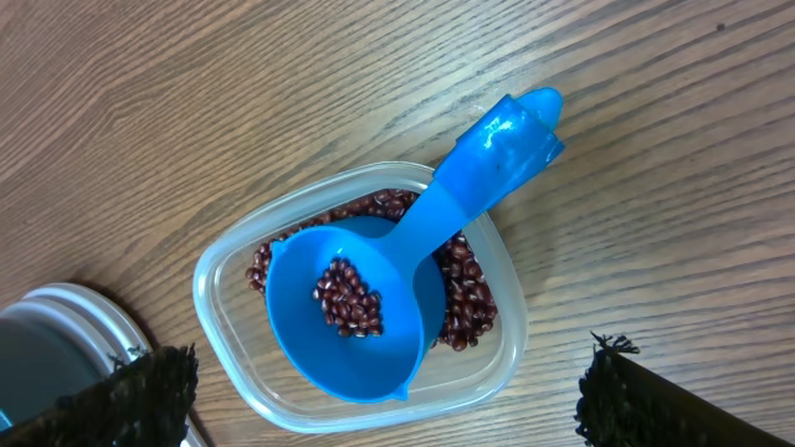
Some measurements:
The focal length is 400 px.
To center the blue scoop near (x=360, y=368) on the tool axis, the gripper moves 18 mm to the left and 87 mm down.
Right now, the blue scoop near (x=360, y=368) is 125 mm from the gripper tips.
